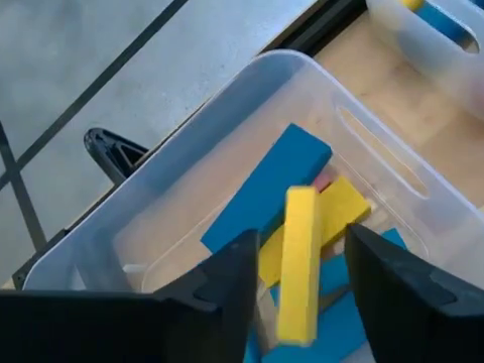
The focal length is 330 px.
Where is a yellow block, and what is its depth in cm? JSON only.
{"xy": [301, 236], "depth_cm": 15.4}
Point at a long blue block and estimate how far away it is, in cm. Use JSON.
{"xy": [292, 162], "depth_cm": 18.9}
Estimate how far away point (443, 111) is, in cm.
19.9
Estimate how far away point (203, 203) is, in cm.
24.1
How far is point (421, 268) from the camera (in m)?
0.072
